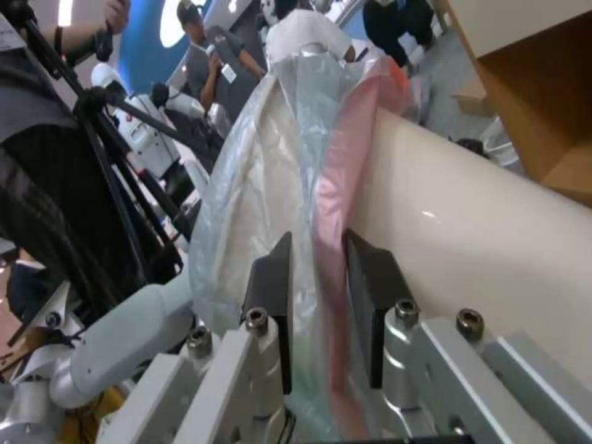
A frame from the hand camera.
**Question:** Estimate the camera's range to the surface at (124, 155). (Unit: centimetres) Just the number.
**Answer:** 84.1

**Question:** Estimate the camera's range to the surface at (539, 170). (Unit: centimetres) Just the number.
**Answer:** 54.5

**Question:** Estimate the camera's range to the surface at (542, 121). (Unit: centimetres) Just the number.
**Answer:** 53.0

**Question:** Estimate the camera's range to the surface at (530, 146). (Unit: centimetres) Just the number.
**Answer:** 53.5

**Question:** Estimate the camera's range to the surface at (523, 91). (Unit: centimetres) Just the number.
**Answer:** 51.7

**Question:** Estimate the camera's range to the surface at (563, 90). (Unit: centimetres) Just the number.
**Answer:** 52.7

